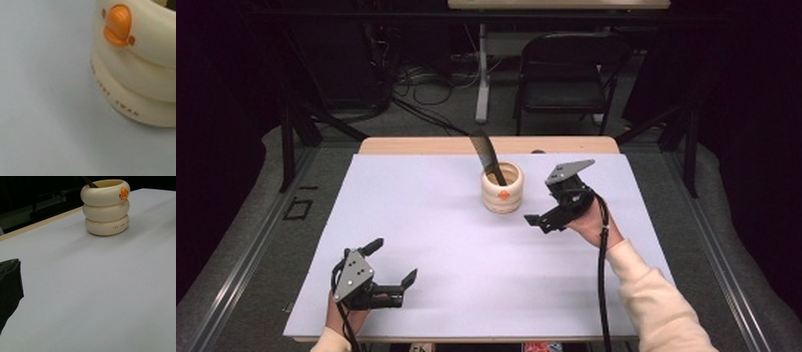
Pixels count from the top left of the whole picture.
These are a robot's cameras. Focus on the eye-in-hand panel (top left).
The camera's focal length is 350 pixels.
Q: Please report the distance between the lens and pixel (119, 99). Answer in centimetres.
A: 22.5 centimetres.
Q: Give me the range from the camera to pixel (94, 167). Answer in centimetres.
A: 22.4 centimetres from the camera.
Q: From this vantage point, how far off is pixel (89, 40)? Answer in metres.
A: Estimated at 0.284 metres.
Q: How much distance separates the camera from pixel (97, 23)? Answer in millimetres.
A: It's 207 millimetres away.
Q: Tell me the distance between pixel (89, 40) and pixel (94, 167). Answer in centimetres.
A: The distance is about 10.8 centimetres.
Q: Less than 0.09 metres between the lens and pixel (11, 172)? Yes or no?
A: no
